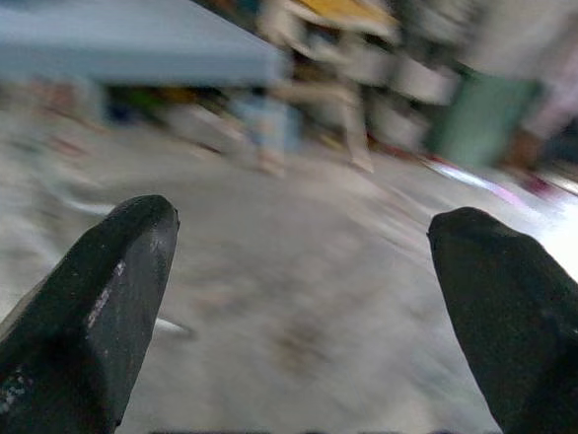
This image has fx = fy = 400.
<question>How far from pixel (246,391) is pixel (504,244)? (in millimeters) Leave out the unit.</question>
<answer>935</answer>
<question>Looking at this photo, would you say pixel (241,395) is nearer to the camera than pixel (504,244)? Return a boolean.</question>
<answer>false</answer>
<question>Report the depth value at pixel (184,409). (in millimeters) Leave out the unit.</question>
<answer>860</answer>
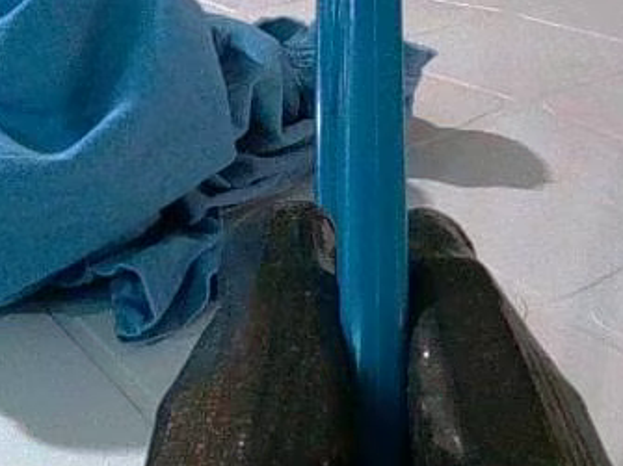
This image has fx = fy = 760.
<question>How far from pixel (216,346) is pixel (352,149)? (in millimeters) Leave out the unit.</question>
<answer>23</answer>
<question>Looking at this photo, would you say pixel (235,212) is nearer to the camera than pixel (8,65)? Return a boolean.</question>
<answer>false</answer>
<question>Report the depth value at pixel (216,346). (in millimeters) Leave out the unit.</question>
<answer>67</answer>
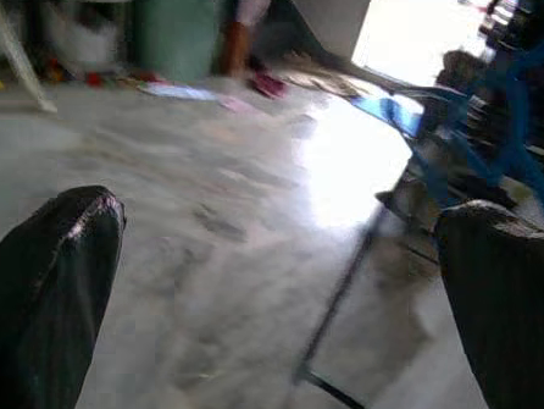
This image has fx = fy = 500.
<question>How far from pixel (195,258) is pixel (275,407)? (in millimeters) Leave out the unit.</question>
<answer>444</answer>
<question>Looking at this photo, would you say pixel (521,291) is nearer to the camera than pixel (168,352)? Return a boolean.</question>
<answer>true</answer>
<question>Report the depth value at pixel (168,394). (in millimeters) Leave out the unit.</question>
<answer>934</answer>
